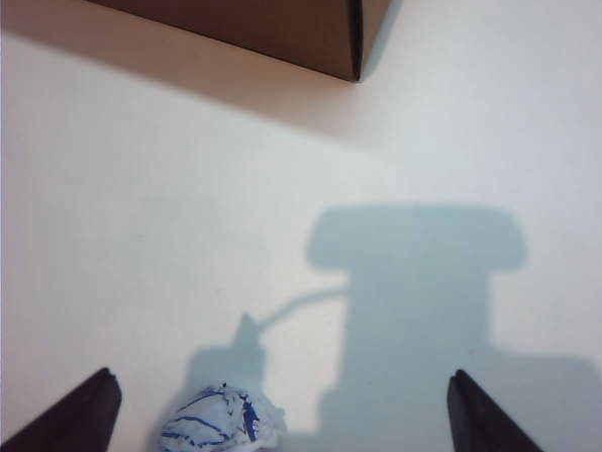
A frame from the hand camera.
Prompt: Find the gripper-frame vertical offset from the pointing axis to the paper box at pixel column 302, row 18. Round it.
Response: The gripper should go 5 centimetres up.

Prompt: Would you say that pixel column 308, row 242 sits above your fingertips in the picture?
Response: Yes.

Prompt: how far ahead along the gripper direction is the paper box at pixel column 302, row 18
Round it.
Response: Close to 12 centimetres.

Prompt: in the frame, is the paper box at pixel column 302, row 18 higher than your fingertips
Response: Yes.

